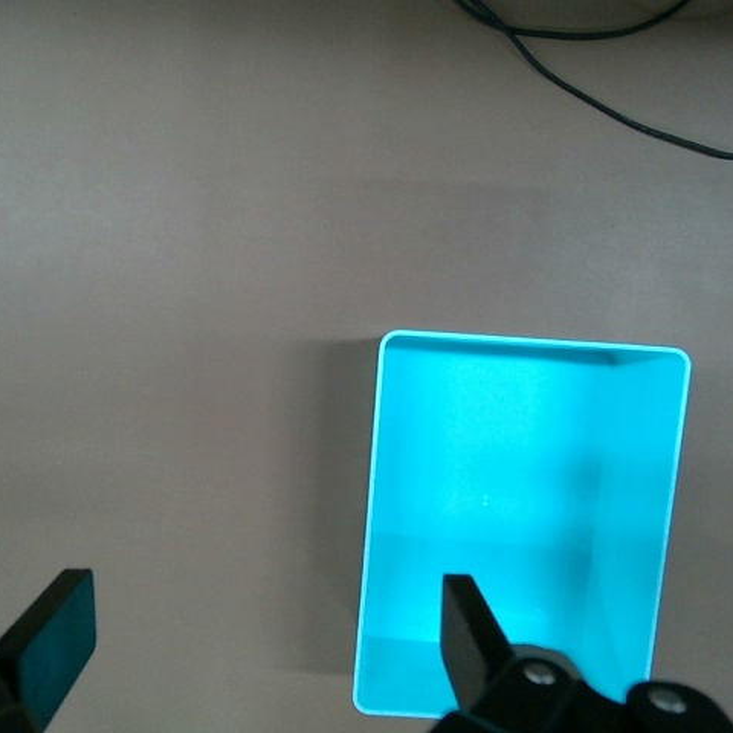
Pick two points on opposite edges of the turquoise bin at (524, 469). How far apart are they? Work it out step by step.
True size: about 24.8 cm
Edges: (367, 519), (666, 541)
Apparent size = sqrt((666 - 367)^2 + (541 - 519)^2) = 300 px
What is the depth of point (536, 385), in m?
0.539
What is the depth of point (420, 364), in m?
0.536
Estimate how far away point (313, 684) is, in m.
0.578
